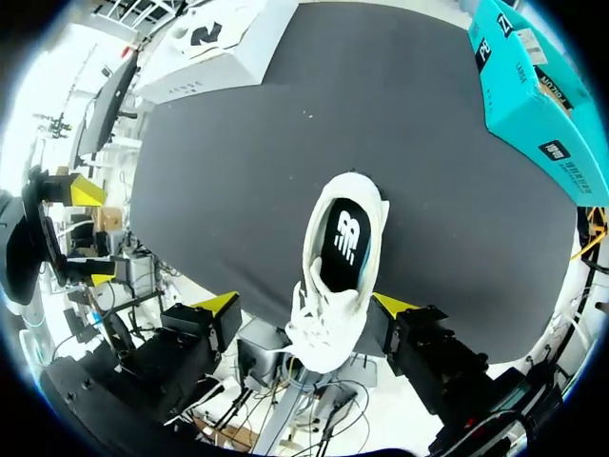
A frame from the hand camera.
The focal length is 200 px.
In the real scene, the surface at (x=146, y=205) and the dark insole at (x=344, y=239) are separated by 50.7 cm, point to point.
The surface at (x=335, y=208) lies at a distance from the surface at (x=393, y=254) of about 11.3 cm.
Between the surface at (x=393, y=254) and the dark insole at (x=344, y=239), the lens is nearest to the dark insole at (x=344, y=239).
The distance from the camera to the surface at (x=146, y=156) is 40.5 cm.
